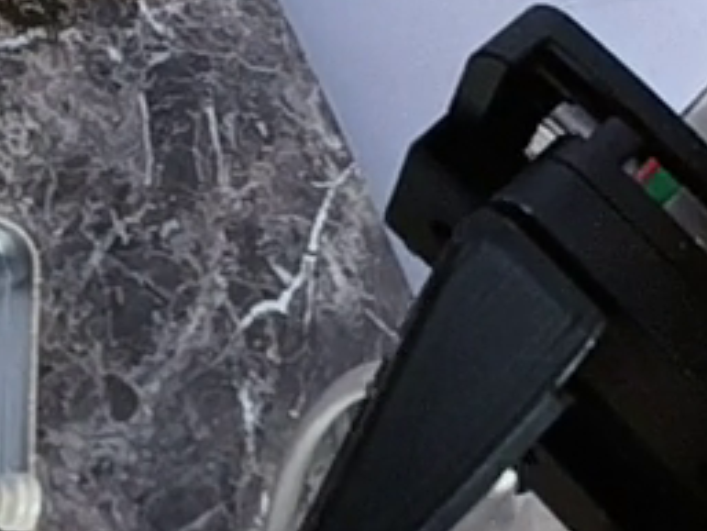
How far is it from point (108,4) over to point (518,348)?
Options: 144 millimetres | 308 millimetres
Answer: 308 millimetres
does point (108,4) sit closer to the lens than point (488,174) does
Options: Yes | No
Answer: No
Point (295,392) or point (149,463): which one is nearer the camera?
Options: point (295,392) | point (149,463)
Answer: point (149,463)
Between point (689,477) and point (152,400), what's closest to the camera?
Options: point (152,400) | point (689,477)
Answer: point (689,477)
I'd like the distance from the camera to point (518,348).
Options: 13 millimetres | 103 millimetres | 52 millimetres | 26 millimetres
Answer: 103 millimetres
Kindly provide the distance between point (152,400) and point (689,477).
Options: 343 millimetres | 231 millimetres | 106 millimetres | 156 millimetres
Answer: 231 millimetres
